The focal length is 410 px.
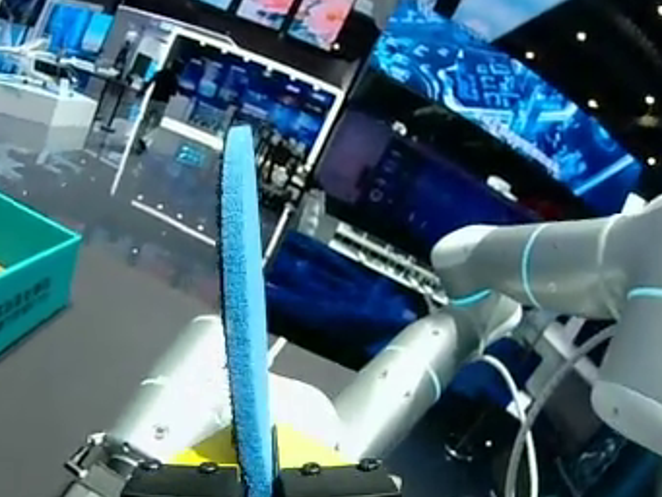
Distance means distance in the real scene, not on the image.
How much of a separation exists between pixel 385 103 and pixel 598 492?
228.6 centimetres

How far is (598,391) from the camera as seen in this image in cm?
23.0

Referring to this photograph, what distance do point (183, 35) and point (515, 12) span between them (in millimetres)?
4920

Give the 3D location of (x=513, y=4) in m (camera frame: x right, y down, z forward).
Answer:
(2.438, -3.128, 4.245)

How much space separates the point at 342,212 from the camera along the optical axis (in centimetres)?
237.4

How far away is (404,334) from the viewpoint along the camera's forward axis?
0.507 m

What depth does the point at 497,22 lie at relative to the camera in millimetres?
4757

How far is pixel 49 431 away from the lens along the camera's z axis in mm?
380

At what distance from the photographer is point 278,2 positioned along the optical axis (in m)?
5.683

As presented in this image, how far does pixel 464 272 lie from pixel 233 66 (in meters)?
6.282

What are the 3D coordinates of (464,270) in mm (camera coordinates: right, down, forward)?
(182, 28, 538)

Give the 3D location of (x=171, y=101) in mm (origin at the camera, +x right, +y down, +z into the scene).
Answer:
(-2460, -2376, 5904)

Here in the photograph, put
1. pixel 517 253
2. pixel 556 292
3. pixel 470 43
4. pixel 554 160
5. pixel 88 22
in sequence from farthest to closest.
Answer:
pixel 88 22 > pixel 554 160 > pixel 470 43 > pixel 517 253 > pixel 556 292

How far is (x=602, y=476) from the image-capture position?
4.751 feet

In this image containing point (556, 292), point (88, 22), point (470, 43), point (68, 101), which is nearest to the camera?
point (556, 292)

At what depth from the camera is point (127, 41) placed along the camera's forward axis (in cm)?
542.1

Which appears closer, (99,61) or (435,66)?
(435,66)

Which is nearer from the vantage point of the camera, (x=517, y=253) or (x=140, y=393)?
(x=140, y=393)

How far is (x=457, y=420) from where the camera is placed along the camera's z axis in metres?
2.512

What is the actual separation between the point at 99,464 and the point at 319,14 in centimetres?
677.9

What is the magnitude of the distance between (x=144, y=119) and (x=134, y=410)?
620.7cm

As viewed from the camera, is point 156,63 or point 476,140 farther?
point 156,63

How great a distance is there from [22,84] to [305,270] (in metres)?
4.343
